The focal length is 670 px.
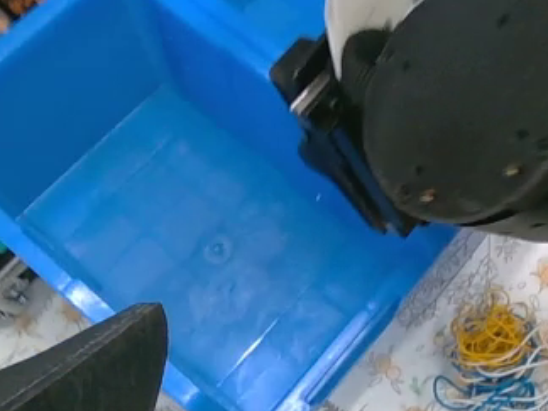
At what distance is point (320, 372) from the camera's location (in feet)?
1.095

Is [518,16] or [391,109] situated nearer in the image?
[518,16]

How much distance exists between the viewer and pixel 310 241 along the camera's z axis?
1.388 feet

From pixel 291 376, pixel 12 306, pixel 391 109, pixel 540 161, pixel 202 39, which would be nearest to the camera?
pixel 540 161

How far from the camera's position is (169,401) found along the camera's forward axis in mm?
461

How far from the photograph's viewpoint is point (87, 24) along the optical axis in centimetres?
38.6

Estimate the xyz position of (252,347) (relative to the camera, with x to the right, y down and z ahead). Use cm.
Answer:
(-1.2, 8.6, 40.1)

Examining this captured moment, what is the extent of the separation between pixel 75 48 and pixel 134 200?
0.324 feet

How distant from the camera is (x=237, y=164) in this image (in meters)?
0.442

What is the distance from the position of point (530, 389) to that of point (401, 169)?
1.066 feet

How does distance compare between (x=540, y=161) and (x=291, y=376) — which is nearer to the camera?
(x=540, y=161)

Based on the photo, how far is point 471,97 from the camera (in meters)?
0.140

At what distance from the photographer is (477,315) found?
17.41 inches

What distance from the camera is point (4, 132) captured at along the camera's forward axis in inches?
15.32

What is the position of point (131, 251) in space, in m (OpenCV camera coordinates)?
(-0.087, 0.029, 0.426)

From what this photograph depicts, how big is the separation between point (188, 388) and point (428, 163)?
20.4cm

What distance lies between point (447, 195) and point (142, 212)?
315 millimetres

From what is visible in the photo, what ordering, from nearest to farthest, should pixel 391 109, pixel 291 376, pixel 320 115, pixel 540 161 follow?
pixel 540 161, pixel 391 109, pixel 320 115, pixel 291 376

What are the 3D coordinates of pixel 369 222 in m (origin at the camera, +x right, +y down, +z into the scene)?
(0.045, 0.008, 0.312)

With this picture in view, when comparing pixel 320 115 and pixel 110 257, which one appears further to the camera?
pixel 110 257

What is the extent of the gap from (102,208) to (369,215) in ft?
0.660

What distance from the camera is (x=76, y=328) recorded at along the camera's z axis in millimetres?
484

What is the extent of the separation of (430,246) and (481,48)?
217mm
